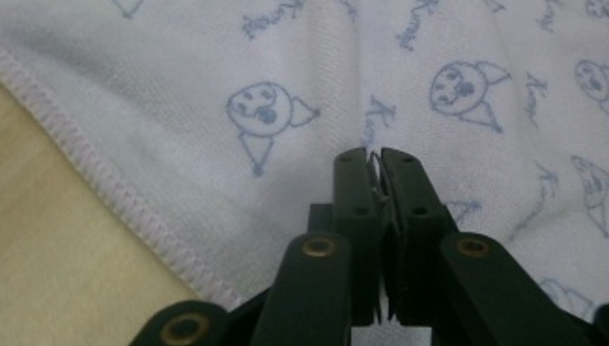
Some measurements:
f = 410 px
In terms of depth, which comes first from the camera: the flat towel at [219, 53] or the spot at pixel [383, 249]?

The spot at pixel [383, 249]

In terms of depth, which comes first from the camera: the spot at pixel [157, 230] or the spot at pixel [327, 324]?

The spot at pixel [327, 324]

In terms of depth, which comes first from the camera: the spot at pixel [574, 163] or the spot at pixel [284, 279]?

The spot at pixel [284, 279]

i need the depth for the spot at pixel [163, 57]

Approx. 12.9 cm

